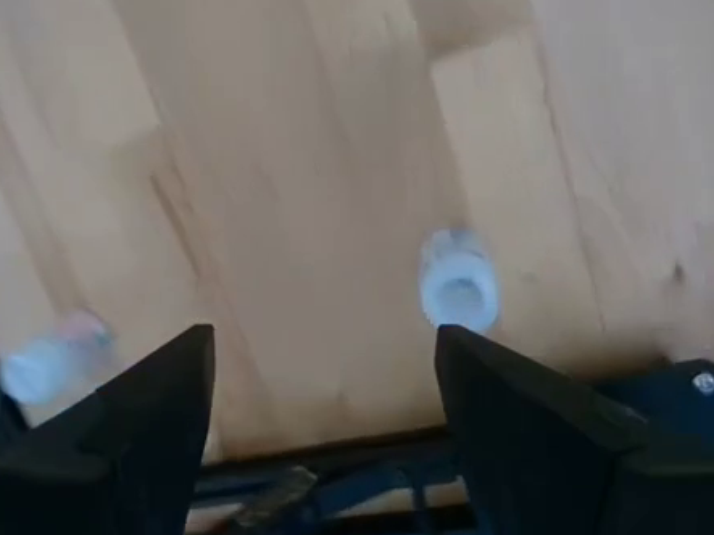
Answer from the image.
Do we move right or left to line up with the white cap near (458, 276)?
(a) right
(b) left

a

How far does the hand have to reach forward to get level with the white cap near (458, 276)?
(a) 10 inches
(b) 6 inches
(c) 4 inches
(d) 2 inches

c

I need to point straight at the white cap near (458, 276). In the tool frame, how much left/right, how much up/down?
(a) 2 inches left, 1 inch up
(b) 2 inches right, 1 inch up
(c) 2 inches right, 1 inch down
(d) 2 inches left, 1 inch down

c

